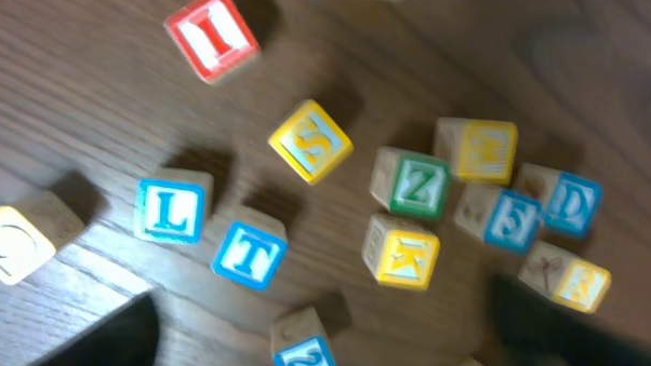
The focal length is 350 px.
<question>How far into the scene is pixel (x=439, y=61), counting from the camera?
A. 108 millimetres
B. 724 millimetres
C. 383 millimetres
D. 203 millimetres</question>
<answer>D. 203 millimetres</answer>
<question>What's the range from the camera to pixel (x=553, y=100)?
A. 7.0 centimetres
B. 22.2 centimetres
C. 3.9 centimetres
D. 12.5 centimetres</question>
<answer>B. 22.2 centimetres</answer>
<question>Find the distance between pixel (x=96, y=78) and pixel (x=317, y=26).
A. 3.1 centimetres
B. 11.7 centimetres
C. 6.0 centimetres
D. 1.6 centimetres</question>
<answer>B. 11.7 centimetres</answer>
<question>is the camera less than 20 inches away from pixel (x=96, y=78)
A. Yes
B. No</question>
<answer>A. Yes</answer>
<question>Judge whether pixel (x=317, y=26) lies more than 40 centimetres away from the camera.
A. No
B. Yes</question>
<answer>A. No</answer>
